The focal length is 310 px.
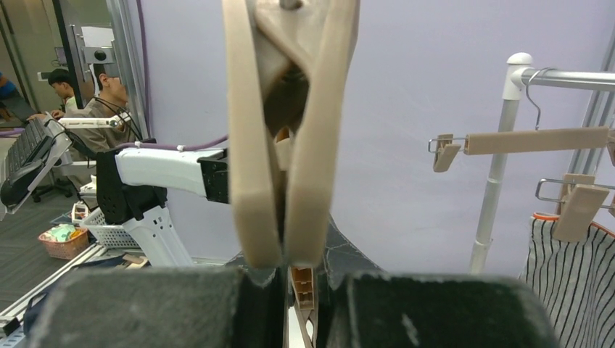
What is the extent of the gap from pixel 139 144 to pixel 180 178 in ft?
0.403

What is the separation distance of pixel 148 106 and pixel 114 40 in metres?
0.158

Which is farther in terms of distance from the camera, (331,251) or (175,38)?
(175,38)

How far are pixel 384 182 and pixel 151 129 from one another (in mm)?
605

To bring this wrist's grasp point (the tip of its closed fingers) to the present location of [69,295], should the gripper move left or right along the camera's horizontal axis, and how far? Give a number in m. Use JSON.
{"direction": "left", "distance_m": 0.024}

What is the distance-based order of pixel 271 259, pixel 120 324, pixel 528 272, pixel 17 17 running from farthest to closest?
pixel 17 17 > pixel 528 272 > pixel 271 259 > pixel 120 324

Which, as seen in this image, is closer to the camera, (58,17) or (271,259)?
(271,259)

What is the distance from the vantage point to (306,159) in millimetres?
59

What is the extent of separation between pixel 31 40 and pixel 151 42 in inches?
164.91

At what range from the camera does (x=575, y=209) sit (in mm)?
265

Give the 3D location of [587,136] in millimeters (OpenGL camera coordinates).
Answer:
(355, 48, -391)

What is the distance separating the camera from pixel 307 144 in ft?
0.194

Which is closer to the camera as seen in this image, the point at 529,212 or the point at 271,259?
the point at 271,259

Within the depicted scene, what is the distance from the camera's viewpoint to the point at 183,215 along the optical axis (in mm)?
890

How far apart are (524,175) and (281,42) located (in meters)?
0.820

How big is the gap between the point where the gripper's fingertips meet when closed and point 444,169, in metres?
0.392

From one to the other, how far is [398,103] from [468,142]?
26.9 cm

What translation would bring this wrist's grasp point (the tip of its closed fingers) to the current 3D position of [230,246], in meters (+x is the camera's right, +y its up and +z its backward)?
(-0.215, -0.190, -0.755)

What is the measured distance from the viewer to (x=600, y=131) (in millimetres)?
386

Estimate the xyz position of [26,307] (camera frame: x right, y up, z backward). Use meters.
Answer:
(-0.674, -0.318, -0.752)

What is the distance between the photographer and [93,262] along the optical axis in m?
0.903

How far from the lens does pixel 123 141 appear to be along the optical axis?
2.558 ft

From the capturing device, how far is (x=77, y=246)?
220.8 cm

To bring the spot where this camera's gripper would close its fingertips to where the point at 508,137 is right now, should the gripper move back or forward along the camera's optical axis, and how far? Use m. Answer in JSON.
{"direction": "forward", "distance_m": 0.291}

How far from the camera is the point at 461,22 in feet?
2.035

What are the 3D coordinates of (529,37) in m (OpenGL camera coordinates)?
(0.440, 0.272, -0.612)

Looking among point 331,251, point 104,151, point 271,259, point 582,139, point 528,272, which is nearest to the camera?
point 271,259
